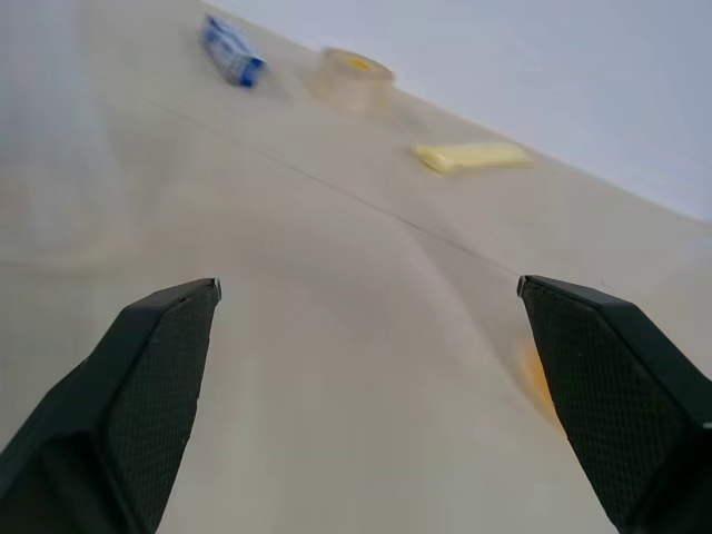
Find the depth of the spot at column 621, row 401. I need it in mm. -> roughly 67 mm
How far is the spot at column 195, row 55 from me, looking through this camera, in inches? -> roughly 21.2 in
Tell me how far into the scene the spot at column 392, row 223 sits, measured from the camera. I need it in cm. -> roughly 37.4 cm
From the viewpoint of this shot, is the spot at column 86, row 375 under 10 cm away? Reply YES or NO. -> YES
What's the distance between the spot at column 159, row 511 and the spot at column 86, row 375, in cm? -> roughly 2.6 cm
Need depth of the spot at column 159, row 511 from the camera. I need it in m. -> roughly 0.069 m
